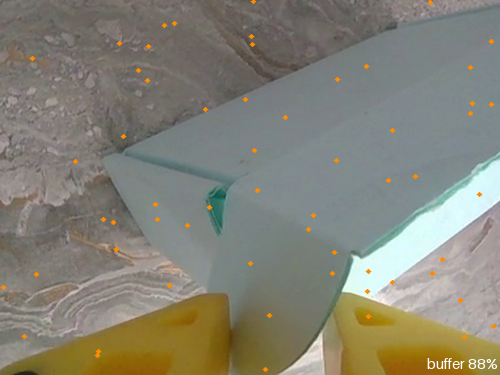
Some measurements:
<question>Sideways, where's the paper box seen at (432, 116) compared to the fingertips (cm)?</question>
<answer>Right 3.2 centimetres.</answer>
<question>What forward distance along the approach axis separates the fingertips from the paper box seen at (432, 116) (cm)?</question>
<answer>About 2.8 centimetres.</answer>
